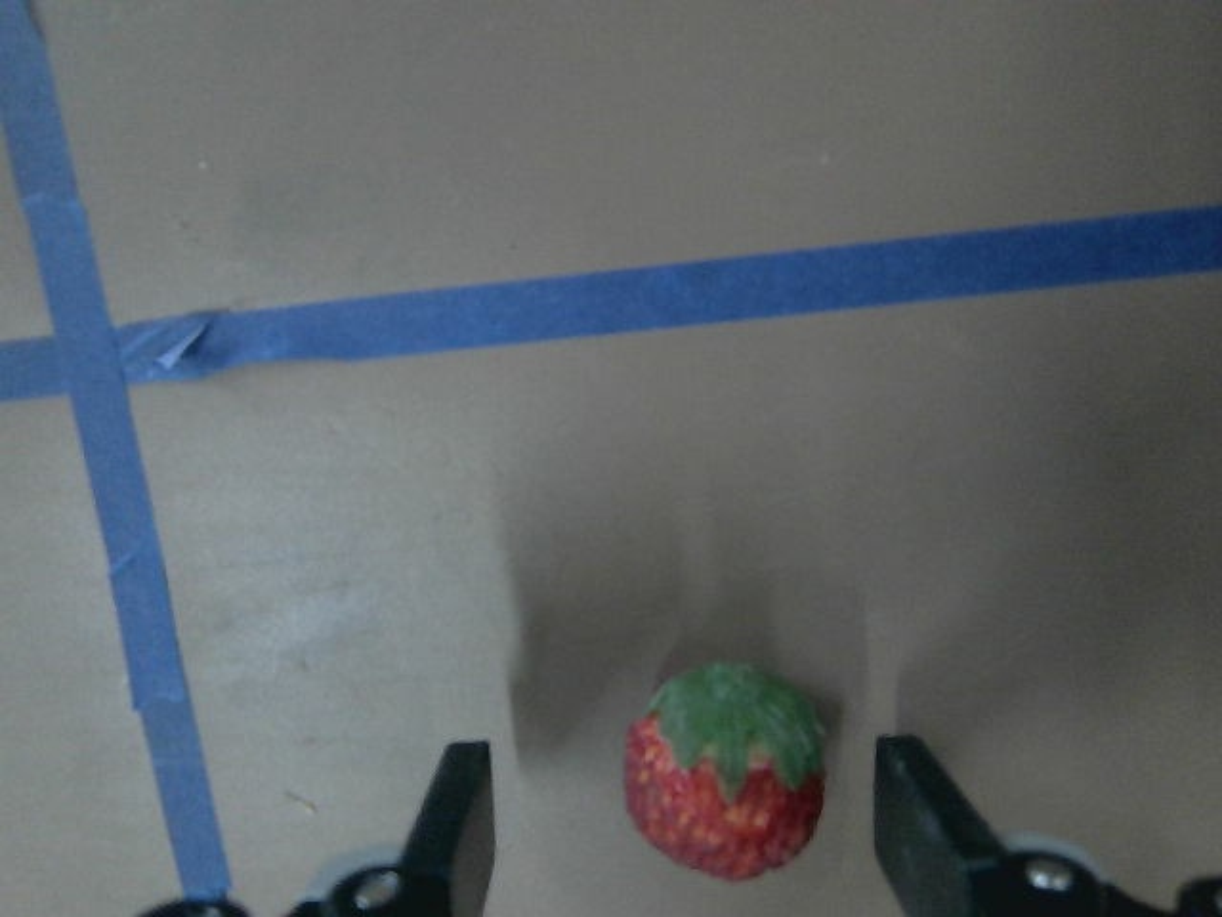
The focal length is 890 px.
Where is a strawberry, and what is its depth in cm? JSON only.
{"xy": [722, 759], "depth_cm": 13.2}
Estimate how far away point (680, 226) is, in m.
0.139
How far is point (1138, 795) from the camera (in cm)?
15.5
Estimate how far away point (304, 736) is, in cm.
16.0
